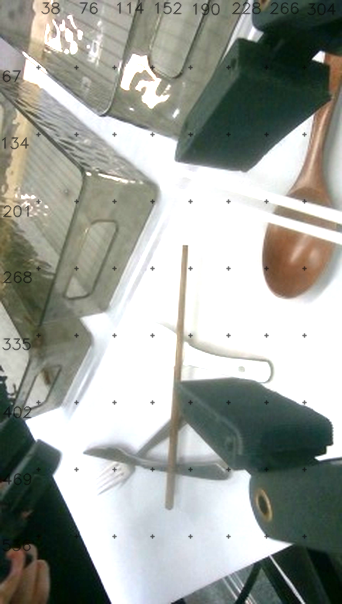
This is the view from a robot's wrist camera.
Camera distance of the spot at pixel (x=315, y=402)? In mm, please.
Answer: 204
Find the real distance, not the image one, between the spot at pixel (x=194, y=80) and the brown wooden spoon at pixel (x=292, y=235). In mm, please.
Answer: 127
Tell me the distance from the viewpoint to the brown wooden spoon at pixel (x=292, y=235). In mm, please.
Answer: 185
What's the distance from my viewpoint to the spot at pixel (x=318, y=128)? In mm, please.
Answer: 170
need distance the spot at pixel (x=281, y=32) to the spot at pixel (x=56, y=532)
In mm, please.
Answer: 652
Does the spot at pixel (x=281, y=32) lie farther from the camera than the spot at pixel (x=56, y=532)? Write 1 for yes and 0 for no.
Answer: 0
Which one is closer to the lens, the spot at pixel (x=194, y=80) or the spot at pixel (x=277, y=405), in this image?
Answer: spot at pixel (x=277, y=405)
